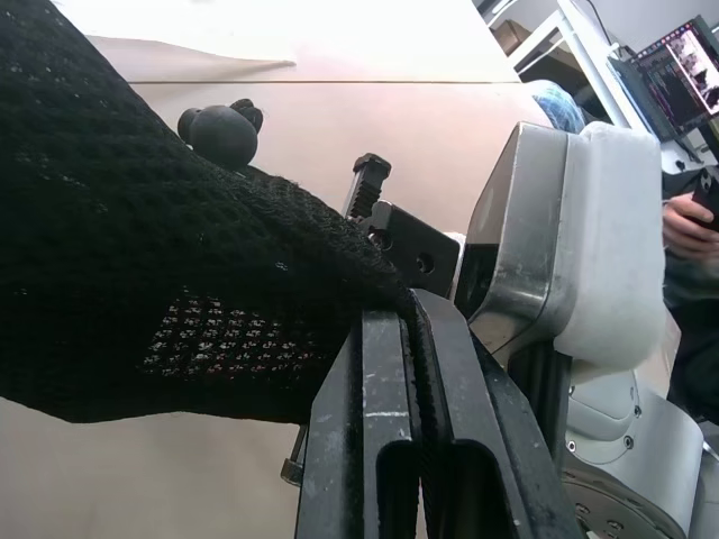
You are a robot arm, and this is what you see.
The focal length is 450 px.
How far does the pouch at <145, 246> lie from the point of view of this shot? In mm, please. Roughly is fine. Write numbers in words.
=> seventy-five millimetres
Compute the depth of pixel <61, 200> in camera coordinates. In mm, please. Roughly is fine. Write numbers in words.
=> sixty-nine millimetres
Not the pixel distance, the real one: how far is pixel <103, 185> from the pouch at <145, 246>? In mm, please. Roughly is fine. Write numbers in words.
=> twelve millimetres
Give me the depth of pixel <65, 192>. In mm, please. Roughly is fine. Write numbers in words.
=> seventy millimetres
Which one's further back, pixel <430, 356> or pixel <538, 363>?
=> pixel <538, 363>
